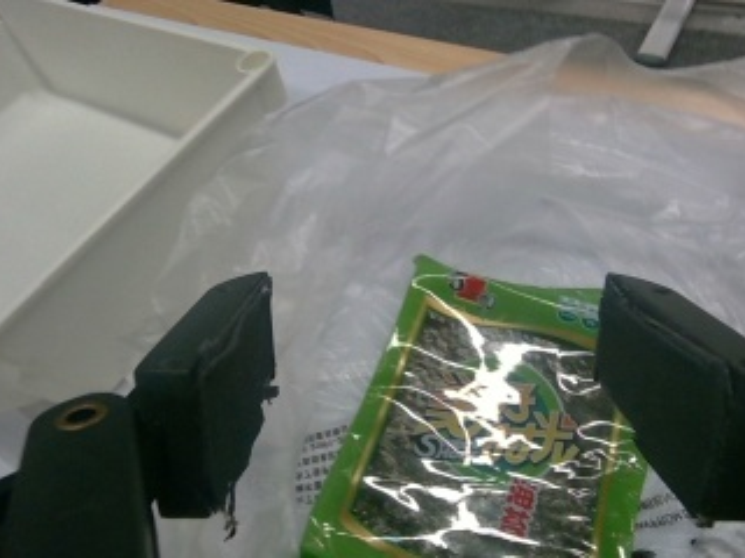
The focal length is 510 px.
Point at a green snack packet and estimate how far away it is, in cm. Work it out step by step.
Pixel: (483, 428)
Opposite edges: (362, 406), (642, 475)
Size in the image = √((642 - 362)² + (475 - 406)²) = 288 px
Actual size ≈ 10.2 cm
Depth = focal length × actual size / size in the image = 510 × 10.2 / 288 = 18.1 cm
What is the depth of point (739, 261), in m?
0.205
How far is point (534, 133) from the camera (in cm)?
20.2
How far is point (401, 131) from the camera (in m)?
0.214
